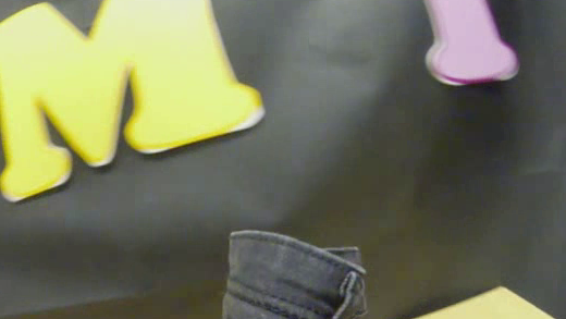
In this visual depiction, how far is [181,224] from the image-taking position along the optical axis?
0.379 m

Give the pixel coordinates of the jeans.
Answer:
(291,306)

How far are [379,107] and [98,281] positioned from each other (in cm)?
42.0

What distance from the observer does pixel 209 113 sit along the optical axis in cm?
38.0

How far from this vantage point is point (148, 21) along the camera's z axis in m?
0.366

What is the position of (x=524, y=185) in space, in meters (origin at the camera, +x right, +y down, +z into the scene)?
(0.362, 0.024, 0.438)

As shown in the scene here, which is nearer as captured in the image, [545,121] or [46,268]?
[46,268]

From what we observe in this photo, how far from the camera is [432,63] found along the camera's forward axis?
40.9 cm

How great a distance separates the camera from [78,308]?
364 mm

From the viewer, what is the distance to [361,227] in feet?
1.336

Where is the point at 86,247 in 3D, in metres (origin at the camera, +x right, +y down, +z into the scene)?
(-0.242, 0.112, 0.368)

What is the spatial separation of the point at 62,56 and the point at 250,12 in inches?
9.21

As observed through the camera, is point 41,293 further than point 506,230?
No

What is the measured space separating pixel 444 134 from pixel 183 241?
0.354m

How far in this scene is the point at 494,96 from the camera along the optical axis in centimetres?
42.2

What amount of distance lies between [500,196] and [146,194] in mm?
471

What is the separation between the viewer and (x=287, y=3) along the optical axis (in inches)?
15.07
